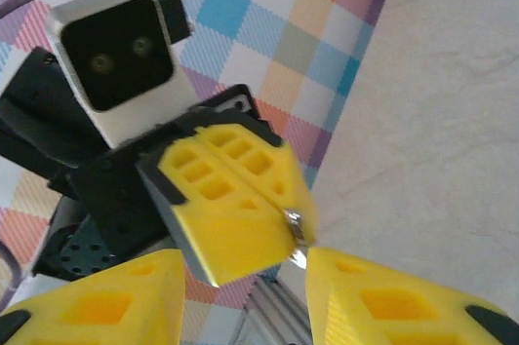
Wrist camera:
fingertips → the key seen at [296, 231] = 0.03 m.
